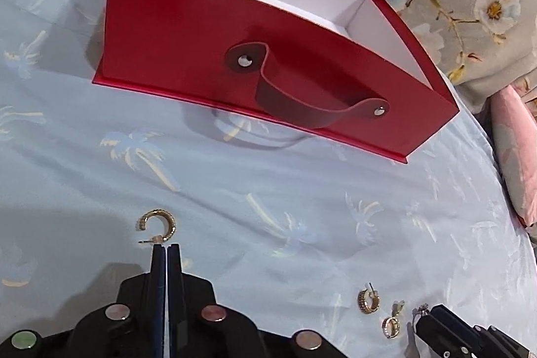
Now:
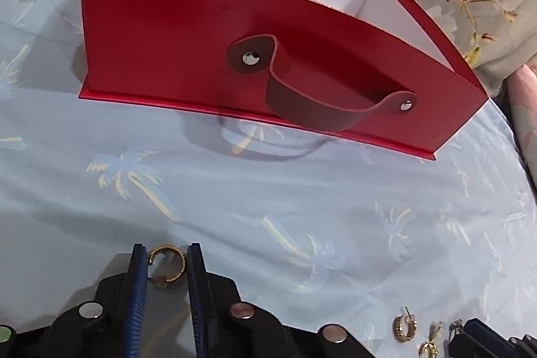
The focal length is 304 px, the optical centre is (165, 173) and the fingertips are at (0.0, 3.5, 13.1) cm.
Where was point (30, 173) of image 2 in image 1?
[52, 144]
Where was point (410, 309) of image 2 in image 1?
[374, 286]
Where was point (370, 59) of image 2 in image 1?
[350, 69]
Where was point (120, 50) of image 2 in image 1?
[134, 45]
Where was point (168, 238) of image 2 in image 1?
[167, 205]
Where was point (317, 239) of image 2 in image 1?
[292, 217]
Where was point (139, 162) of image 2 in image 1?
[145, 141]
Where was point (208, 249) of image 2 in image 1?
[200, 215]
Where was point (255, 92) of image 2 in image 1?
[246, 90]
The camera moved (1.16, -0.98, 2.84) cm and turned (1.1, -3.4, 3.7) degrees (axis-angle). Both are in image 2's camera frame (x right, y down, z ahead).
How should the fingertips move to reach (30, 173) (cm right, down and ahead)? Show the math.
Match in image 1: (52, 144)
Lens distortion: small
Without the rotation = (52, 144) rotated by (-1.1, 3.4, -3.7) degrees = (71, 157)
Parallax in x = 71 − 30 = 41 px
Pixels from centre = 71 − 165 = -94 px
Depth = (focal length × move right − pixels from centre × move ahead) / parallax = (304 × 1.16 − (-94) × 2.84) / 41 = (352.64 − (-266.96)) / 41 = 619.6 / 41 = 15.1 cm
Right of the camera ≈ -7.2 cm
Down from the camera ≈ 0.0 cm
From the fingertips = (right, down, depth) − fingertips = (-7.2, 0.0, 15.1) − (0.0, 3.5, 13.1) = (-7.2, -3.5, 2.0) cm
Between the fingers? no
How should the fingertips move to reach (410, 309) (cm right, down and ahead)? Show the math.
Match in image 1: (374, 286)
Lens distortion: too large to triangulate
Estimated depth ≈ 12.3 cm
Right of the camera ≈ 14.6 cm
Down from the camera ≈ 8.1 cm
From the fingertips = (right, down, depth) − fingertips = (14.6, 8.1, 12.3) − (0.0, 3.5, 13.1) = (14.6, 4.6, -0.8) cm
Between the fingers? no
